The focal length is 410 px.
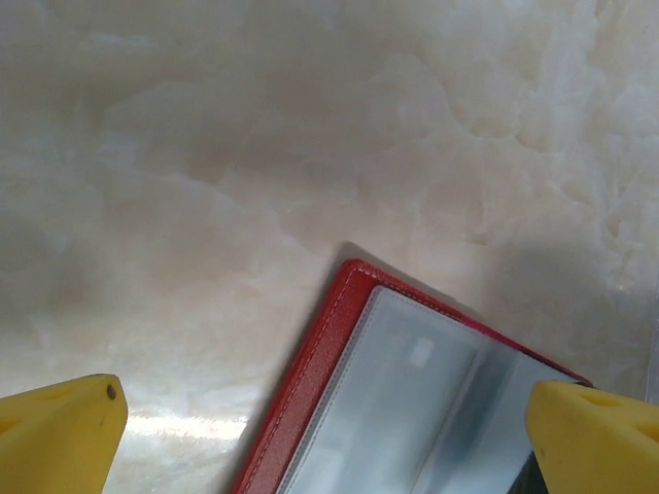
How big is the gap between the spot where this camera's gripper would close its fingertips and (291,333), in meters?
0.047

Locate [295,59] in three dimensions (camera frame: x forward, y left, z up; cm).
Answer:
(12.3, 0.8, 5.8)

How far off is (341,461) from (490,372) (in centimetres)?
7.7

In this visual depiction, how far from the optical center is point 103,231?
111mm

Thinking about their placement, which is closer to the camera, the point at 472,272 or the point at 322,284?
the point at 322,284

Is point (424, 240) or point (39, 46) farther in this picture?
point (424, 240)

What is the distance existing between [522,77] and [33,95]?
0.165 metres

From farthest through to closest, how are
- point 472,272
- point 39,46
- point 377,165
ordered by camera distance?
point 472,272, point 377,165, point 39,46

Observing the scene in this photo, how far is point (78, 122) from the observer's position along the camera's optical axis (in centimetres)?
10.4

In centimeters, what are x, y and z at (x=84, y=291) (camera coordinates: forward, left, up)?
(11.2, 6.6, -1.2)

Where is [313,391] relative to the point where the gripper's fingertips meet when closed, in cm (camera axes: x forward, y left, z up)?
(5.3, 0.4, -1.7)

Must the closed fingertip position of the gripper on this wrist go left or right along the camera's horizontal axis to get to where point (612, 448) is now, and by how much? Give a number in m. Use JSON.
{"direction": "right", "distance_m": 0.049}

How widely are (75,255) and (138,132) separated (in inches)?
1.49

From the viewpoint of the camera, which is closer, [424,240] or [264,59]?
[264,59]

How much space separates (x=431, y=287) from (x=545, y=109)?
88mm

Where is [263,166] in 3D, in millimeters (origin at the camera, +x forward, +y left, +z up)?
(125, 18, 26)

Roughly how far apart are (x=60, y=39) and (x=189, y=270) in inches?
2.66

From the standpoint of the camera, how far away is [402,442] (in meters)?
0.167

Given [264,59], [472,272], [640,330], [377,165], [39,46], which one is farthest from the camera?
[640,330]

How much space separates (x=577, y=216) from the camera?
18.6 centimetres

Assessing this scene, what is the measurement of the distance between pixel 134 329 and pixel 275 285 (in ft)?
0.146

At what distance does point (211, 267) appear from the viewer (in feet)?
0.409

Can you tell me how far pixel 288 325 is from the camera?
0.454 ft

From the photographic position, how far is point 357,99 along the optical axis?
134 millimetres

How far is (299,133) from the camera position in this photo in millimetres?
128

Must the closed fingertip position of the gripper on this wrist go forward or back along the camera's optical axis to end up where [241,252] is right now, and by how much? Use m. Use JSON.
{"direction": "forward", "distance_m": 0.034}

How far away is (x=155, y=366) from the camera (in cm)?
12.3
